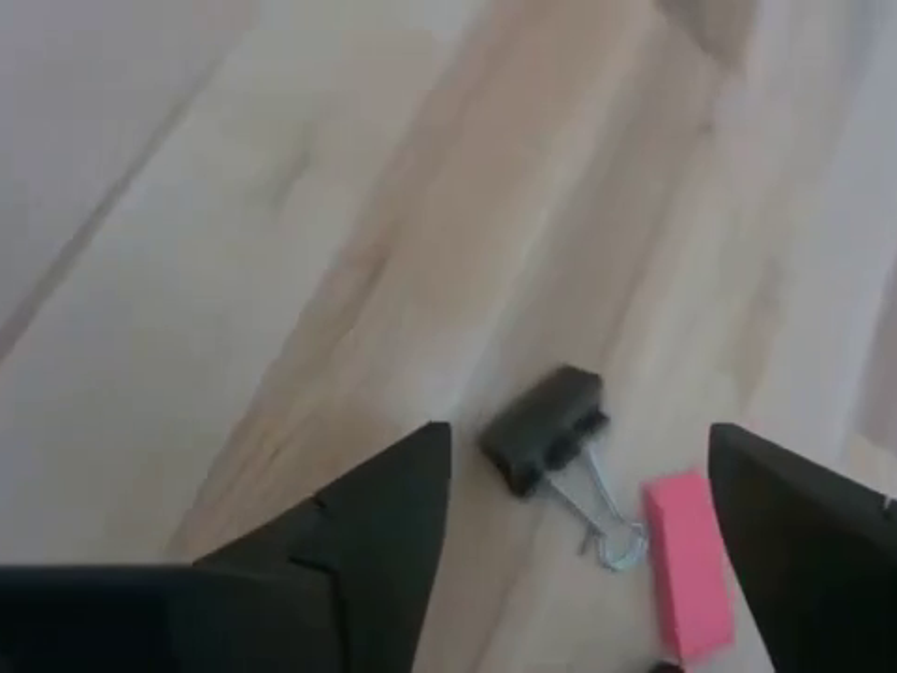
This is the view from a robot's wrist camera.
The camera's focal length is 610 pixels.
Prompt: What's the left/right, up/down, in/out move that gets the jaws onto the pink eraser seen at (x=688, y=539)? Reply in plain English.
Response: 38 mm right, 62 mm down and 49 mm forward to get there.

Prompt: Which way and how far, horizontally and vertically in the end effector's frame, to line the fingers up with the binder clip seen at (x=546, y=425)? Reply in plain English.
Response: The alignment correction needed for the binder clip seen at (x=546, y=425) in the tool frame is 5 mm left and 21 mm down.

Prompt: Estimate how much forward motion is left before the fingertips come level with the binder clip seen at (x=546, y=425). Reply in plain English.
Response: 44 mm more.

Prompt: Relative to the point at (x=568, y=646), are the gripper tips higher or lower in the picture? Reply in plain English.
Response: In the picture, the gripper tips appear higher than the point at (x=568, y=646).

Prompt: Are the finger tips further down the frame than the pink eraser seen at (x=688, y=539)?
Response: No.

